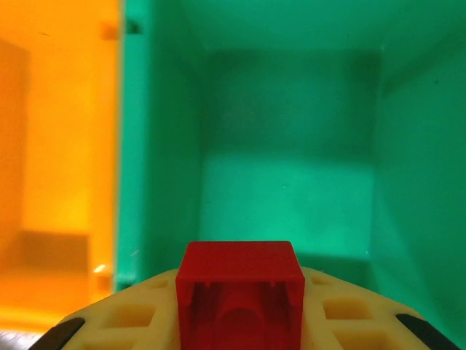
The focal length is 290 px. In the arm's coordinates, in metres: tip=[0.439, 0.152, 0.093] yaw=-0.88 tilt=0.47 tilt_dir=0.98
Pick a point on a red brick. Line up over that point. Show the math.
Red brick: pixel (239, 295)
Spot straight below the gripper: (238, 283)
Gap right in the image ~ 0.003 m
Gap up in the image ~ 0.005 m, ignoring height (the point only appears below the landing spot because of the viewpoint)
Image right, in the arm's axes = (cos(yaw), sin(yaw)) = (cos(-0.88), sin(-0.88)) = (0.637, -0.771)
Image up, in the arm's axes = (-sin(yaw), cos(yaw)) = (0.771, 0.637)
Move = gap right * image right + gap up * image up = 0.003 * (0.637, -0.771) + 0.005 * (0.771, 0.637) = (0.006, 0.001) m
Target = tip + move = (0.439, 0.152) + (0.006, 0.001) = (0.445, 0.153) m
Distance to move = sqrt(0.006**2 + 0.001**2) = 0.006 m
Already lined up (within 0.02 m)? 0.006 < 0.02, so yes
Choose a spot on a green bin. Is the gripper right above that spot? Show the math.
Green bin: pixel (291, 146)
Spot straight below the gripper: (238, 283)
Gap right in the image ~ 0.021 m
Gap up in the image ~ 0.052 m
Image right, in the arm's axes = (cos(yaw), sin(yaw)) = (cos(-0.88), sin(-0.88)) = (0.637, -0.771)
Image up, in the arm's axes = (-sin(yaw), cos(yaw)) = (0.771, 0.637)
Move = gap right * image right + gap up * image up = 0.021 * (0.637, -0.771) + 0.052 * (0.771, 0.637) = (0.053, 0.017) m
Target = tip + move = (0.439, 0.152) + (0.053, 0.017) = (0.492, 0.169) m
Distance to move = sqrt(0.053**2 + 0.017**2) = 0.056 m
Lined up (within 0.02 m)? 0.056 >= 0.02, so no
